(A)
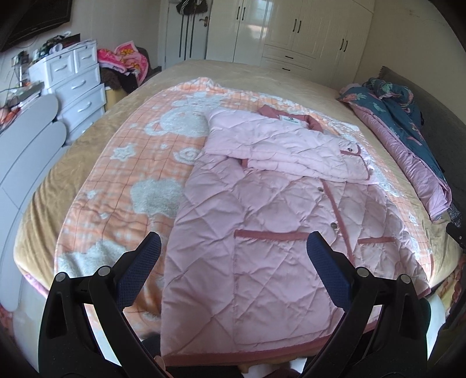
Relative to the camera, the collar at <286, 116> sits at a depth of 58.4 centimeters.
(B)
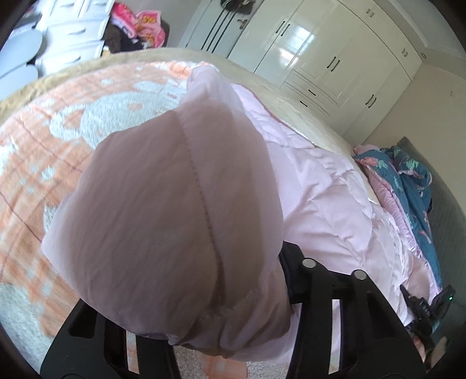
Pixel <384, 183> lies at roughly 74.9 centimeters from the camera.
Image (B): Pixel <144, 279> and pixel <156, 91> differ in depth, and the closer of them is pixel <144, 279>.
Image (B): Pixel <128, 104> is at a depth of 22.8 centimeters.
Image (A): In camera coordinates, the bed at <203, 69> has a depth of 104.3 centimeters.
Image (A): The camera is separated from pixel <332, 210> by 32.3 centimeters.
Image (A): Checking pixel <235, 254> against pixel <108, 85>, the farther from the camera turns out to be pixel <108, 85>.
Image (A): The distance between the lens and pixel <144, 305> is 17.2 centimeters.
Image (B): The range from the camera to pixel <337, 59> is 160.0 centimeters.
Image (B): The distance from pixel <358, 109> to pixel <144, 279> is 287.0 centimeters.
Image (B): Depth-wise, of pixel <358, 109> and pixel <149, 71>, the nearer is pixel <149, 71>.
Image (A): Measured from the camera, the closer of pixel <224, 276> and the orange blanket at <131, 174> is pixel <224, 276>.
